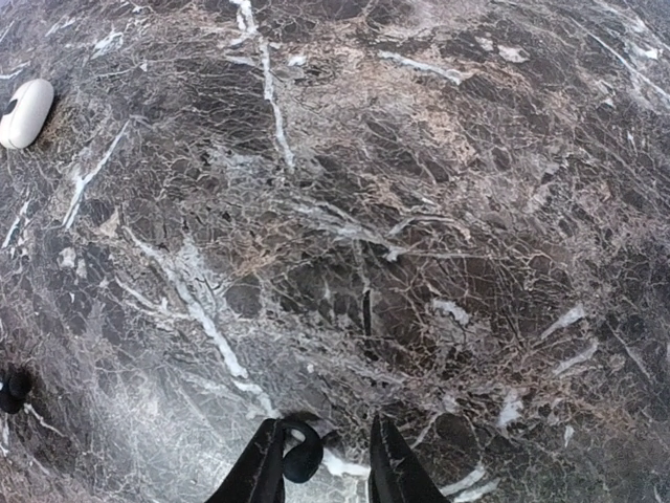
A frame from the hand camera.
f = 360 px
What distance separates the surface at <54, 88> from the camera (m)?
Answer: About 0.198 m.
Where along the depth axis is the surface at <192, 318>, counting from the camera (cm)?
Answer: About 14.3 cm.
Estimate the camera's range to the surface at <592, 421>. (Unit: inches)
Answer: About 4.2 in.
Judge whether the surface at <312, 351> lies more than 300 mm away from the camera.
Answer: No.
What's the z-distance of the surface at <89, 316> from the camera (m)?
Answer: About 0.152 m.
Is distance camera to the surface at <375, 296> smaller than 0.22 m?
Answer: Yes.
